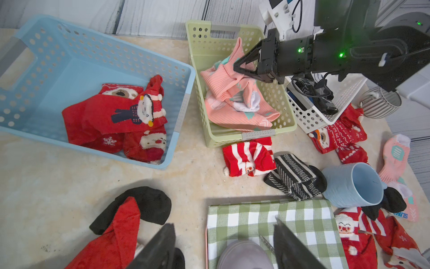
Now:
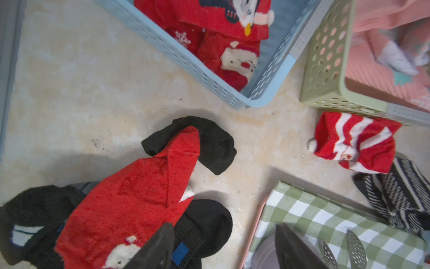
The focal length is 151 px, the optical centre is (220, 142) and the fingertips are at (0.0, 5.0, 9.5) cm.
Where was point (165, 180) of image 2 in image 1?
[116, 248]
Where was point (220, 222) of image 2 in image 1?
[177, 263]
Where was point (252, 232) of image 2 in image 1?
[206, 257]
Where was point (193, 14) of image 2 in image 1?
[110, 128]
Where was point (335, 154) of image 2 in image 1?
[241, 170]
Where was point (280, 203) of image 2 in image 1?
[218, 222]
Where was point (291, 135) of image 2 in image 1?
[210, 170]
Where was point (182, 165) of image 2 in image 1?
[127, 228]
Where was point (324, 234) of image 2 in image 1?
[262, 230]
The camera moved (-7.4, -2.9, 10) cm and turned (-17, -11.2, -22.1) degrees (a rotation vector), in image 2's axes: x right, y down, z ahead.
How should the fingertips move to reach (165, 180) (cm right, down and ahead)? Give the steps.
Match in image 1: (116, 248)
Lens distortion: small, but non-square pixels can throw off triangulation
Estimated depth ≈ 18.5 cm
Right of the camera ≈ -6.7 cm
Down from the camera ≈ 4.4 cm
Offset = (right, down, depth) − fingertips = (-6.7, 4.4, 18.5) − (0.0, 5.0, 9.5) = (-6.7, -0.6, 9.0) cm
Between the fingers? no
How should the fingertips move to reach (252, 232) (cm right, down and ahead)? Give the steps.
Match in image 1: (206, 257)
Lens distortion: small
Without the rotation = (206, 257) rotated by (17, 11.2, 22.1) degrees = (207, 191)
Shift in x = 207 − 252 = -45 px
Pixels from centre = 207 − 220 = -13 px
Depth = (focal length × move right − pixels from centre × move ahead) ÷ shift = (151 × (-7.4) − (-13) × 10) ÷ (-45) = (-1117.4 − (-130)) ÷ (-45) = -987.4 ÷ (-45) = 21.9 cm
Right of the camera ≈ 4.7 cm
Down from the camera ≈ 12.2 cm
Offset = (right, down, depth) − fingertips = (4.7, 12.2, 21.9) − (0.0, 5.0, 9.5) = (4.7, 7.2, 12.4) cm
Between the fingers? no
